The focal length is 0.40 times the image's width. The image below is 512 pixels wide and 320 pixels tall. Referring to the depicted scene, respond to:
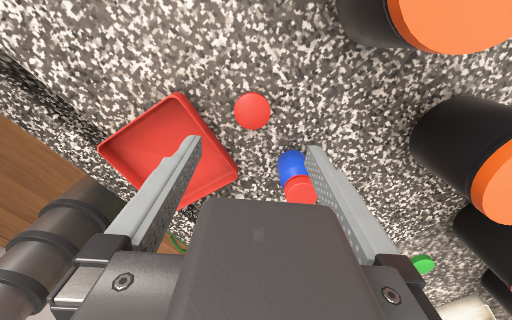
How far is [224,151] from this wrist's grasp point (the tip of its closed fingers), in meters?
0.120

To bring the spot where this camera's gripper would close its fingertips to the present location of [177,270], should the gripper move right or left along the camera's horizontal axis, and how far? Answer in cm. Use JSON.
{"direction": "left", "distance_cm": 1.9}

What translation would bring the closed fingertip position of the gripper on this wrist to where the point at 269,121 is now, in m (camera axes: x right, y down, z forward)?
(0.018, -0.041, 0.108)

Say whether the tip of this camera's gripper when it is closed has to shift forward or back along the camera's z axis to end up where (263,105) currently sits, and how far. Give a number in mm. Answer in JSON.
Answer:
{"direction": "forward", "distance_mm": 85}

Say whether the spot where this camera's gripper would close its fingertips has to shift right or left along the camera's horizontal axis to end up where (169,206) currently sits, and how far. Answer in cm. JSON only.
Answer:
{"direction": "left", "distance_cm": 3.9}

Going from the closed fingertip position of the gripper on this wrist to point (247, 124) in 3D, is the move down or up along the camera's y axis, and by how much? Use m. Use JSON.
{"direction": "up", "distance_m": 0.036}

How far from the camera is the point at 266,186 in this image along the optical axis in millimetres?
324

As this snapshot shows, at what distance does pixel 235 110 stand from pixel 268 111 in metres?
0.039

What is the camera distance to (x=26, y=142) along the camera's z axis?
1.132 meters

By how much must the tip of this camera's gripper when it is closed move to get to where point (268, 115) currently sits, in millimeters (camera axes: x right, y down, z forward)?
(16, -46, 92)

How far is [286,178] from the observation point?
0.254 m

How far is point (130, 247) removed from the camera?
0.074m

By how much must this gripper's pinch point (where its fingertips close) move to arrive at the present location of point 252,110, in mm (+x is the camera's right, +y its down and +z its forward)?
(-3, -50, 86)

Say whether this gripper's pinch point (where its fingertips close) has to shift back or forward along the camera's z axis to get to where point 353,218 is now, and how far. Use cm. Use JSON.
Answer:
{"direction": "back", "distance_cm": 7.2}

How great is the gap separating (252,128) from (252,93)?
42mm

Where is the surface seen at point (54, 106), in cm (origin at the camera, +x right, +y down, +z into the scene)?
(-32.2, -8.6, 34.7)

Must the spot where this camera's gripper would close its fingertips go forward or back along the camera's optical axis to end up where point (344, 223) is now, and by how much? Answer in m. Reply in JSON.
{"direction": "back", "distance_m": 0.070}

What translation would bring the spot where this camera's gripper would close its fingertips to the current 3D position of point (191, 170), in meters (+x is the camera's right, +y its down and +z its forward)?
(-0.040, 0.014, -0.032)

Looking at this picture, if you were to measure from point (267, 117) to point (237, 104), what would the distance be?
0.127 feet

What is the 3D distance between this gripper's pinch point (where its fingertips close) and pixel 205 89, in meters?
0.130
